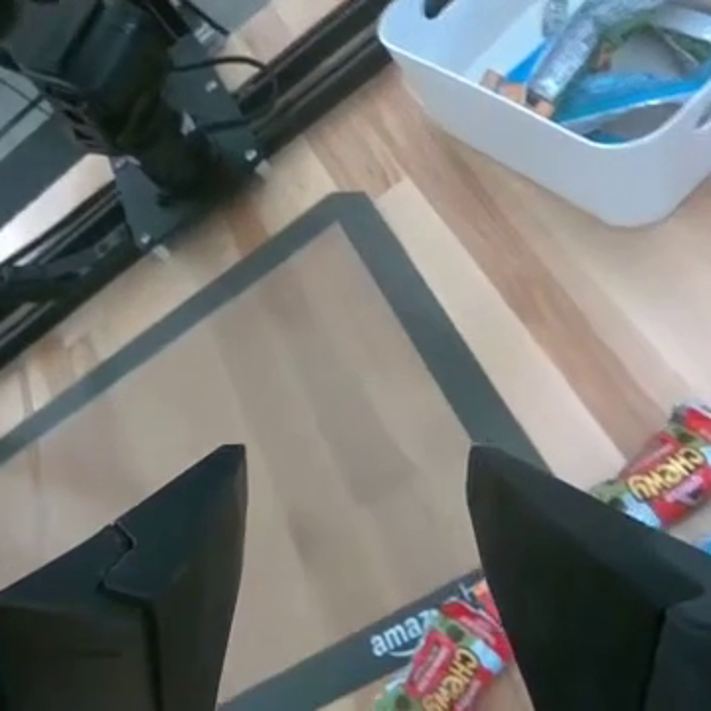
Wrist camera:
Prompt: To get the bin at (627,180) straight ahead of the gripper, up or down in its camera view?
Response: up

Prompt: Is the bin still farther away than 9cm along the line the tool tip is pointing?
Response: Yes.

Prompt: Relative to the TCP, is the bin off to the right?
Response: Yes.

